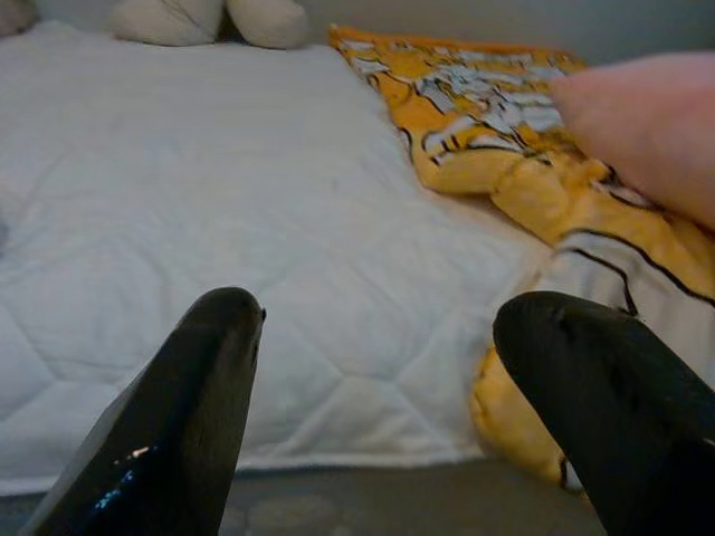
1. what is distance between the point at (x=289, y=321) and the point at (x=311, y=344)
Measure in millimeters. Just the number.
26
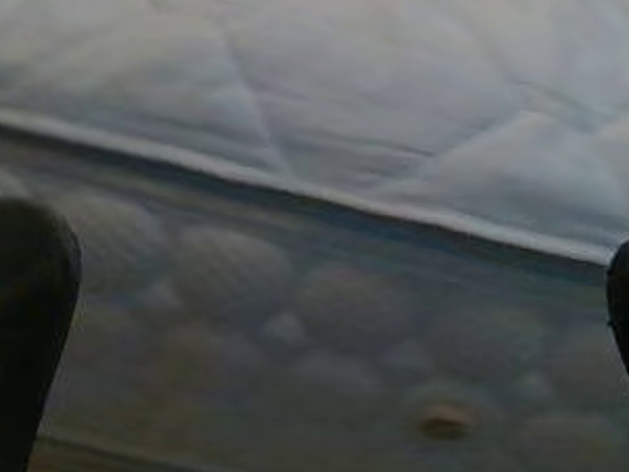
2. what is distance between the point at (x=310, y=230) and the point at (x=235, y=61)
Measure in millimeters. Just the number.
93
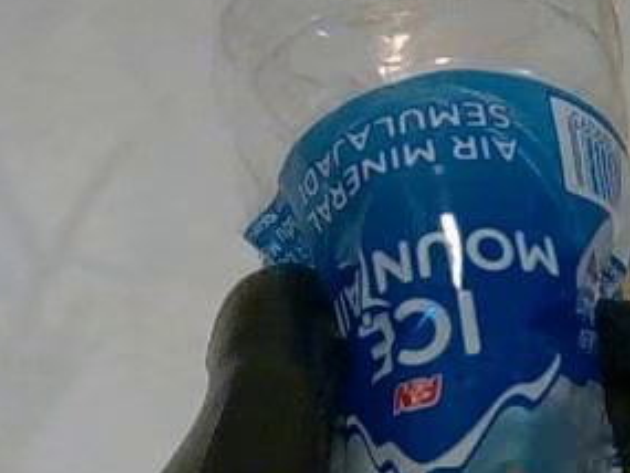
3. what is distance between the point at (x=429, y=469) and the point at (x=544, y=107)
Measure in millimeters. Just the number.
42
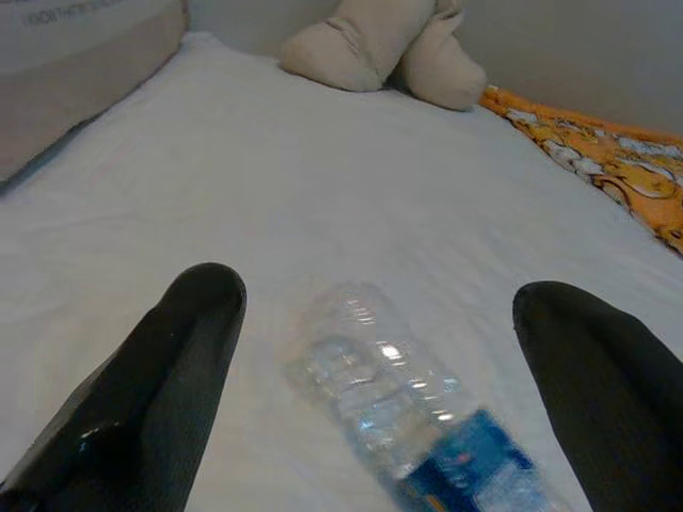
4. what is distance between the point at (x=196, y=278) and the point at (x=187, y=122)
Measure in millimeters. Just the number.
567
